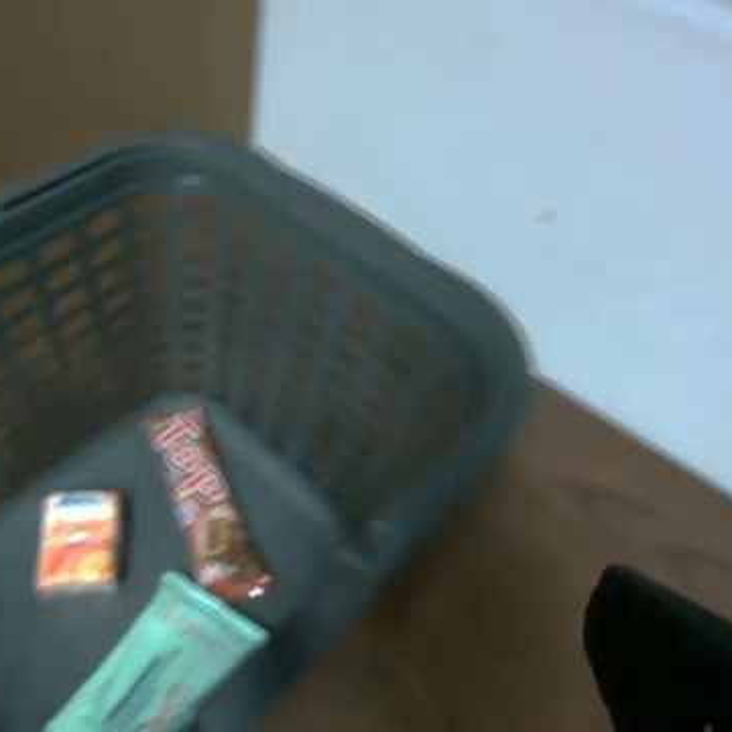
Query: The orange packet seen at <78, 543> is the target. Which way does the candy bar seen at <208, 505> have to move in the image to reach it, right or left?
Result: left
Query: Is the 40 mm opening of the gripper wide enough for the orange packet seen at <78, 543>?
Result: no
Query: Measured from the mint wrapper seen at <165, 661>, is the orange packet seen at <78, 543> up or down in the camera frame?
Result: up
Query: Ignoring horizontal offset, is the candy bar seen at <208, 505> down or up from the mint wrapper seen at <165, 661> in the frame?
Result: up
Query: In which direction, left or right, would the mint wrapper seen at <165, 661> need to slide to be horizontally centred in this wrist-camera image?
Result: right
